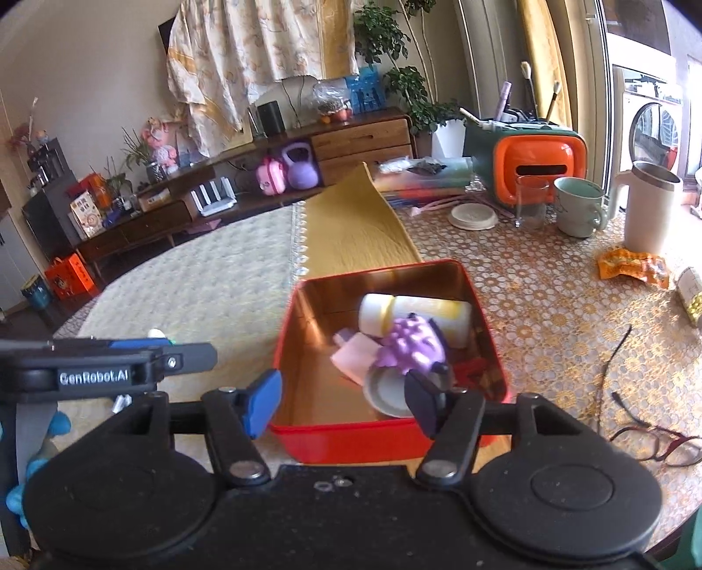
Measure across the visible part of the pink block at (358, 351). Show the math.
Actual size ≈ 4.4 cm
Edges: (344, 374), (368, 337)
Size in the image = sqrt((368 - 344)^2 + (374 - 337)^2) = 44 px
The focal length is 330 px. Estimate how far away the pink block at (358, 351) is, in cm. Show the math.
Depth = focal length * actual size / size in the image = 330 * 4.4 / 44 = 33.0 cm
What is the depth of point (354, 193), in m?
0.626
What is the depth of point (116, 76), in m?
1.421
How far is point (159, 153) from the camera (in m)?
1.745
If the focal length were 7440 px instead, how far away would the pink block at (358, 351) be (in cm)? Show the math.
Depth = focal length * actual size / size in the image = 7440 * 4.4 / 44 = 744.0 cm
